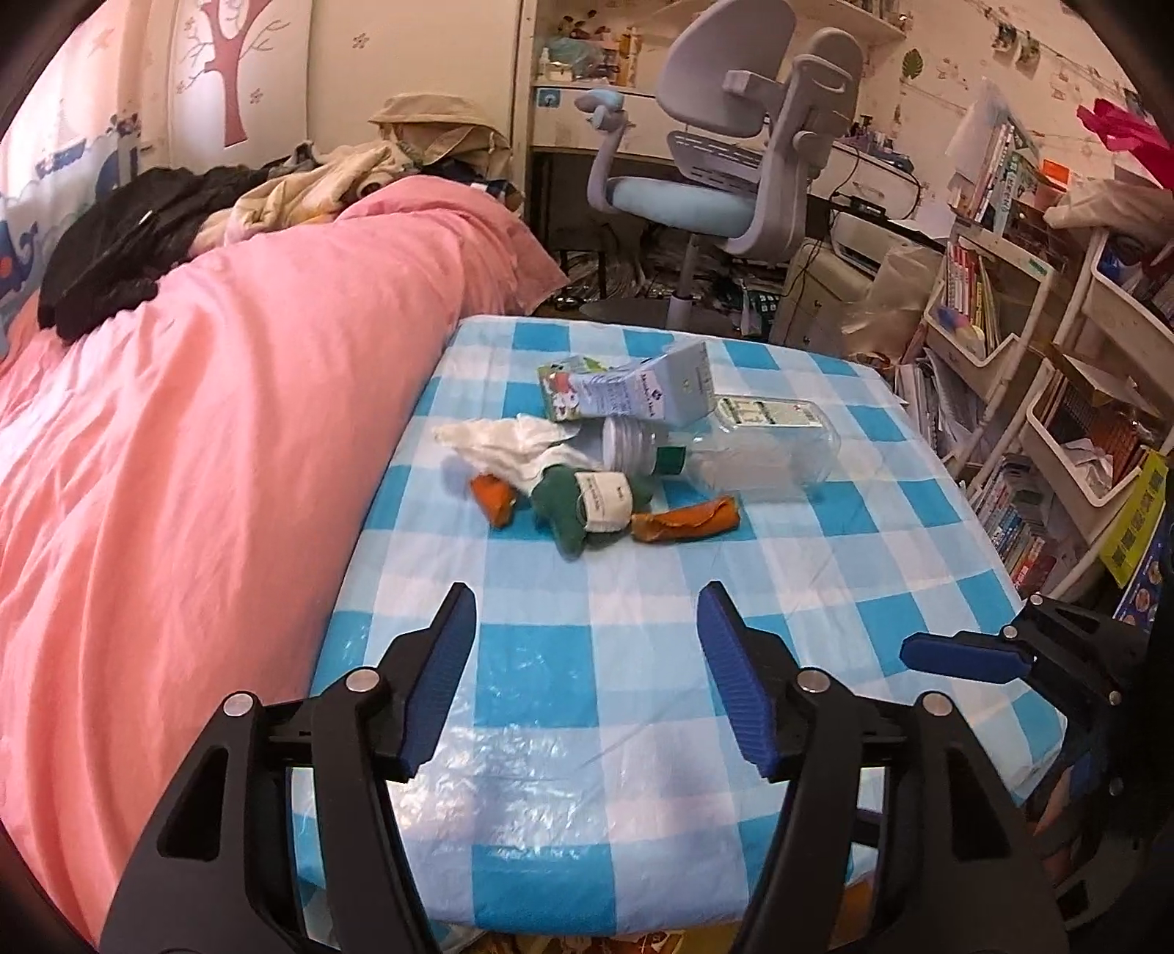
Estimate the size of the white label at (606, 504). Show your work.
Actual size ≈ 3.8 cm
Endpoints: (601, 471), (612, 533)
Size in the image = √((612 - 601)² + (533 - 471)²) = 63 px
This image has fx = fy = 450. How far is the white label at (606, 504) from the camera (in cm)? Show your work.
Depth = focal length · actual size / size in the image = 450 · 3.8 / 63 = 27.1 cm
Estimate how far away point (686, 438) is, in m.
0.275
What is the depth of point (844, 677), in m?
0.203
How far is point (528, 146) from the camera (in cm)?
95.5
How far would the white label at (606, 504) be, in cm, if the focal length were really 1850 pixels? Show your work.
Depth = focal length · actual size / size in the image = 1850 · 3.8 / 63 = 111.6 cm
